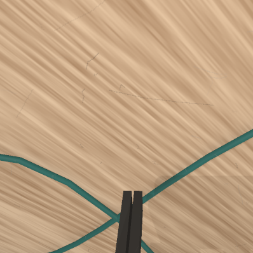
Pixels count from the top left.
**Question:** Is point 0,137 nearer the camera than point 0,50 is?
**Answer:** no

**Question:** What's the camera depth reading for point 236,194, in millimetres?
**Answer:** 165 mm

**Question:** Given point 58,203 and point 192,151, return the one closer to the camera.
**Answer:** point 192,151

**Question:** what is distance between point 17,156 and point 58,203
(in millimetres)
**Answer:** 43 mm

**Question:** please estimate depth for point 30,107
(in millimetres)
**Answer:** 140 mm

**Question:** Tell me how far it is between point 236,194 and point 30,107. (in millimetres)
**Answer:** 131 mm

